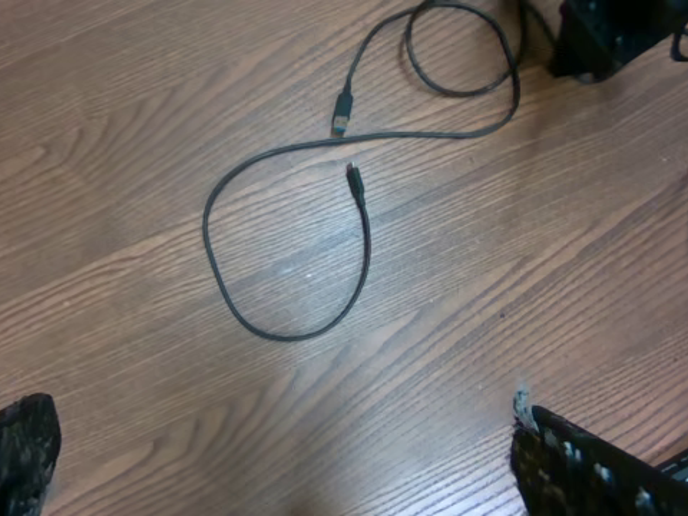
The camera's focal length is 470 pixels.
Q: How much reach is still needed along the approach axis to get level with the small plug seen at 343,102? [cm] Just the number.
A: 37.8
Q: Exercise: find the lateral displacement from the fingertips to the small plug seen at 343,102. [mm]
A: 47 right
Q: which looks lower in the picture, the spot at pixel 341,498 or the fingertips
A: the spot at pixel 341,498
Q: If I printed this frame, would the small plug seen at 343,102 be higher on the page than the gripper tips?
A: yes
